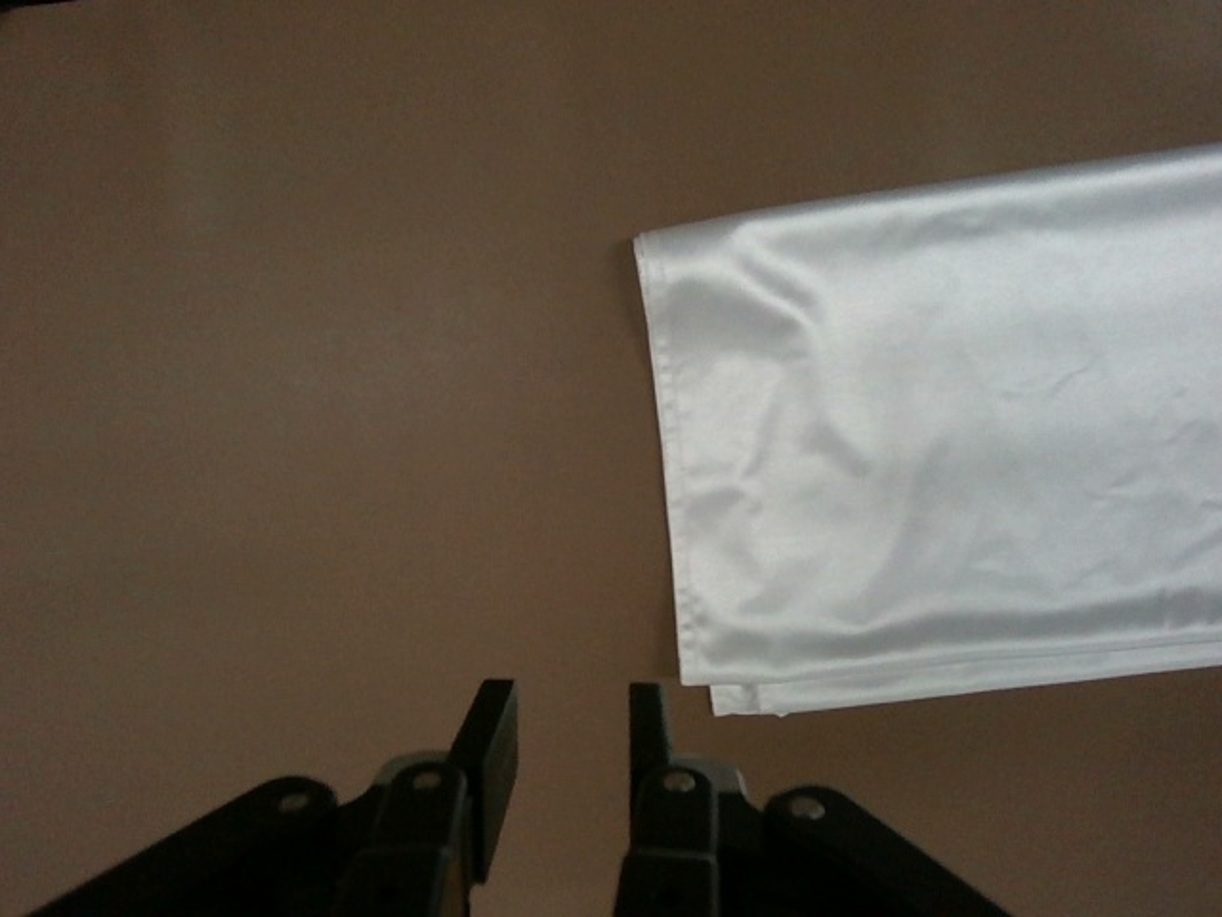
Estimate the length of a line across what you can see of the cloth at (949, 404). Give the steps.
Physical size ~ 35.0 cm
Edges: (926, 187), (981, 688)
Size in pixels = sqrt((981 - 926)**2 + (688 - 187)**2) = 504 px
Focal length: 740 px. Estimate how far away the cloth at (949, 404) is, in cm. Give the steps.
Distance from the camera = focal length * physical size / size in pixels = 740 * 35.0 / 504 = 51.4 cm
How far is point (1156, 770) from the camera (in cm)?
54.2
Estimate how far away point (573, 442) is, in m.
0.524
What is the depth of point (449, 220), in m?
0.507
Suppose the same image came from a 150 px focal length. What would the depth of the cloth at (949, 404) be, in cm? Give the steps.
Distance from the camera = focal length * physical size / size in pixels = 150 * 35.0 / 504 = 10.4 cm
